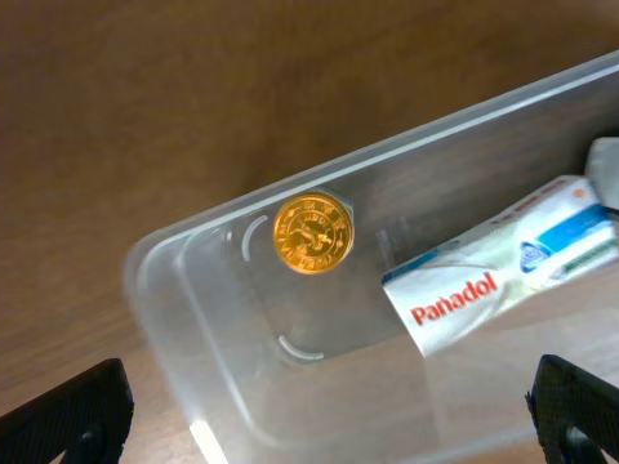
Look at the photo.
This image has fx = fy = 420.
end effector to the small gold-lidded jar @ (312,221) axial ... 117 millimeters
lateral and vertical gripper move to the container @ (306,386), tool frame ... left: 19 millimeters, then down: 146 millimeters
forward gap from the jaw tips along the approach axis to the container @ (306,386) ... 138 millimeters
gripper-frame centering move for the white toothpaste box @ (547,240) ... right: 113 millimeters, then down: 28 millimeters
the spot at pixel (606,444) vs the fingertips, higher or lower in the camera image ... lower
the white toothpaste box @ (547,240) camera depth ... 221 millimeters
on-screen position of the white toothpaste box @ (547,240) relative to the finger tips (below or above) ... above
